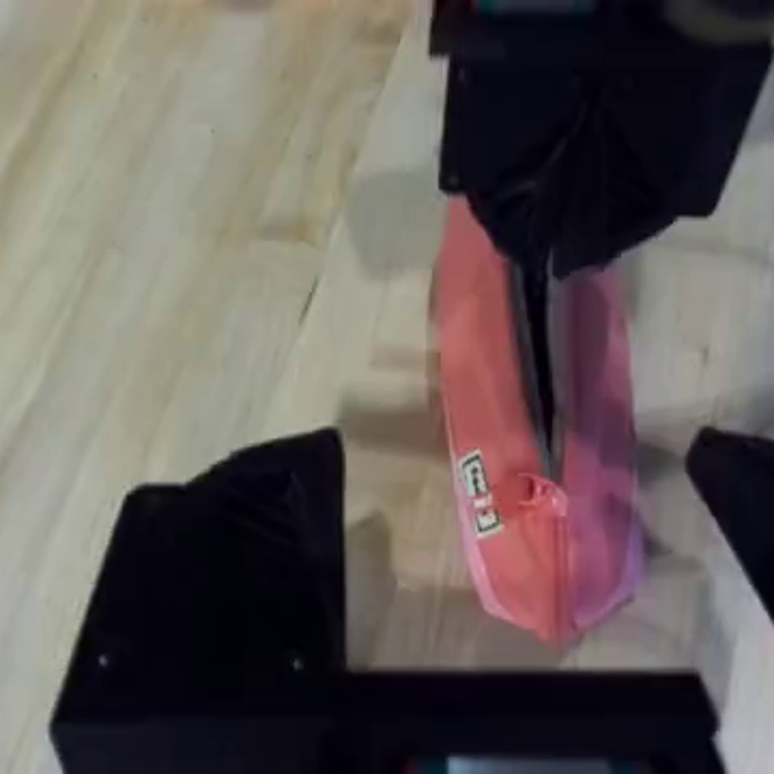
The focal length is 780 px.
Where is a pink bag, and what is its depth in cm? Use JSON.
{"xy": [545, 471], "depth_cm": 30.1}
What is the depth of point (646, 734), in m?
0.089
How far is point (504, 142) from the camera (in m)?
0.242
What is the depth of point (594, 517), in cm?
31.7
